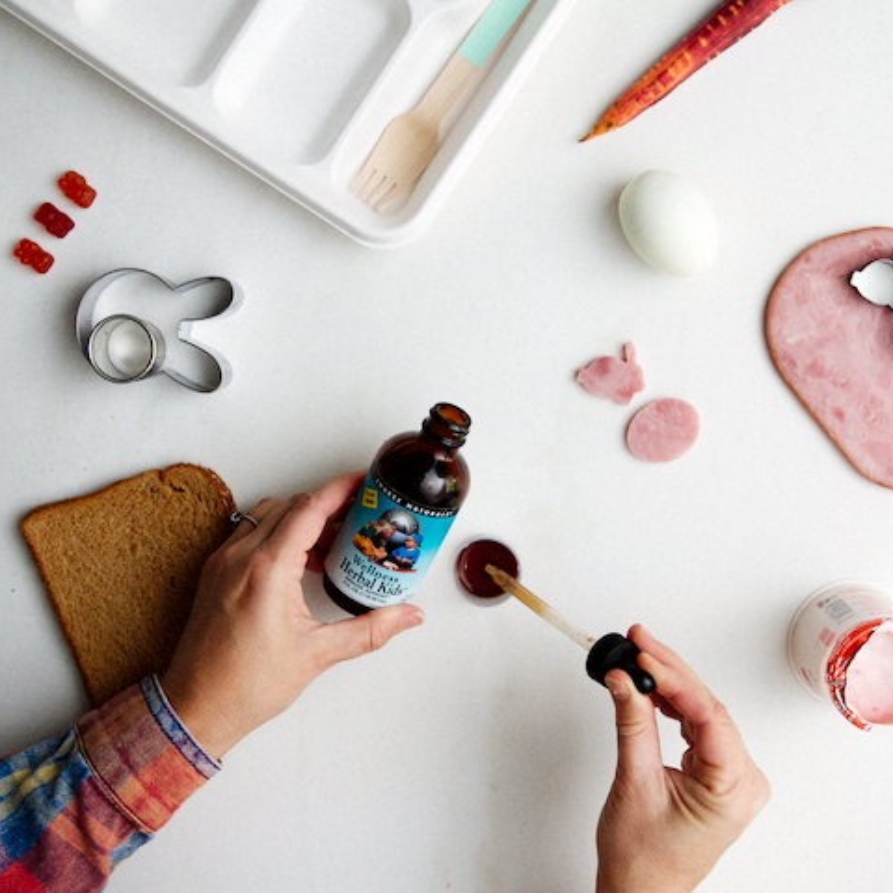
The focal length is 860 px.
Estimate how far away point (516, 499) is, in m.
0.47
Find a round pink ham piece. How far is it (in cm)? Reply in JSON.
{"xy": [886, 374], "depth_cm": 46.3}
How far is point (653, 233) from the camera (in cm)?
43.8
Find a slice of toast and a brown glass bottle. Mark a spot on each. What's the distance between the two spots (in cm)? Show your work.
Slice of toast: at (129, 568), depth ≈ 45.9 cm
Brown glass bottle: at (400, 514), depth ≈ 38.3 cm
Gap across the image ≈ 15.8 cm
Depth gap = 45.9 - 38.3 = 7.6 cm
Straight-line distance = √(gap across the image² + depth gap²) = √(15.8² + 7.6²) = 17.5 cm
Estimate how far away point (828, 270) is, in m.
0.46
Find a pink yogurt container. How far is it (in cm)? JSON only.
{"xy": [862, 653], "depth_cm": 41.9}
